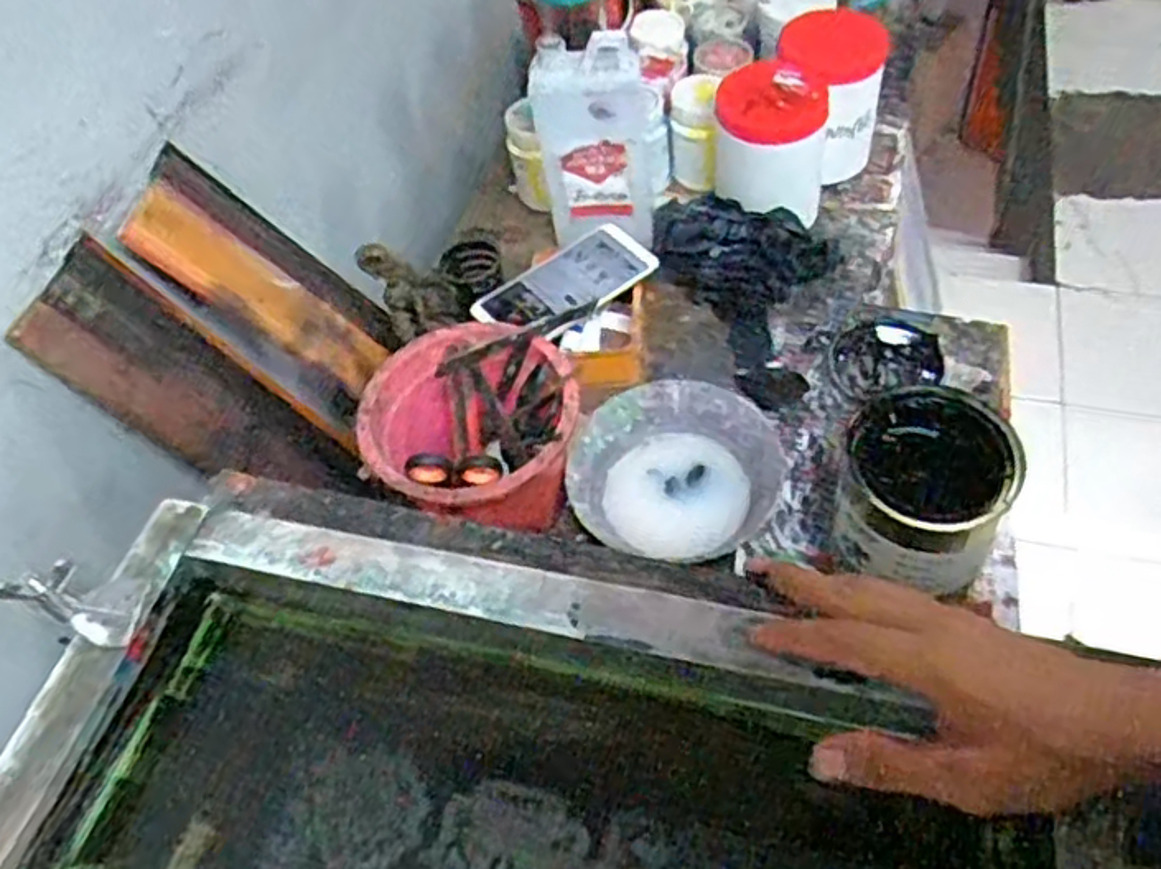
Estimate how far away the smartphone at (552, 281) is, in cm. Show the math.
Opposite edges: (480, 321), (627, 234)
True size parallel to the image plane ≈ 15.2 cm
Size in pixels = √((627 - 480)² + (321 - 234)²) = 171 px
Focal length ≈ 930 px
Depth = focal length · true size / size in pixels = 930 · 15.2 / 171 = 82.7 cm
